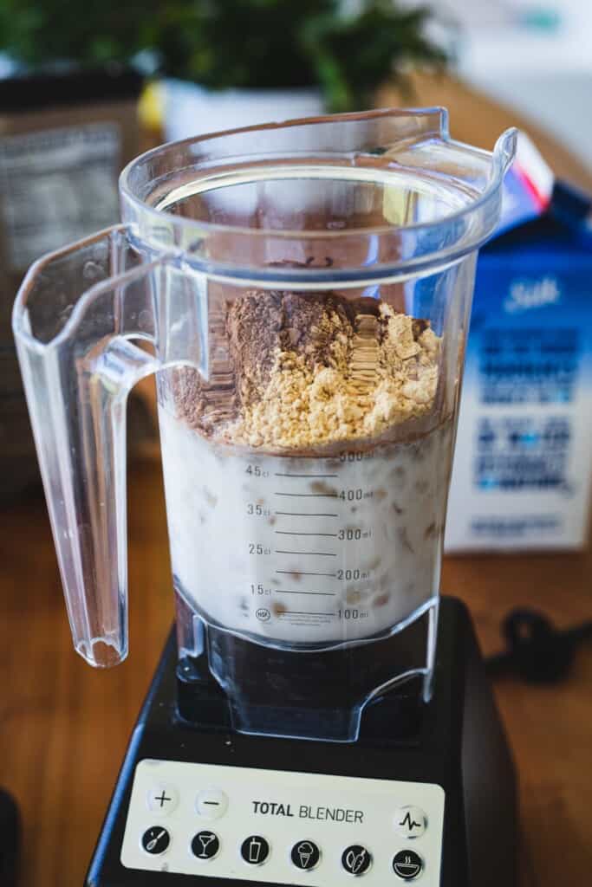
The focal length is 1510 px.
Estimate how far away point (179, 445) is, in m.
0.540
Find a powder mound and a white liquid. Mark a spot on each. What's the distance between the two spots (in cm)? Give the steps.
Powder mound: at (325, 368), depth ≈ 52.1 cm
White liquid: at (306, 536), depth ≈ 53.4 cm
Difference in the image plane ≈ 5.9 cm
Depth difference = 53.4 - 52.1 = 1.3 cm
Total distance = √(difference in the image plane² + depth difference²) = √(5.9² + 1.3²) = 6.0 cm
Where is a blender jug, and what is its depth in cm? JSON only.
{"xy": [270, 401], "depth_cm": 52.2}
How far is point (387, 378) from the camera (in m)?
0.525
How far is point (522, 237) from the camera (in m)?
0.796
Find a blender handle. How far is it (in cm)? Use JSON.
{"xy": [87, 417], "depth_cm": 49.9}
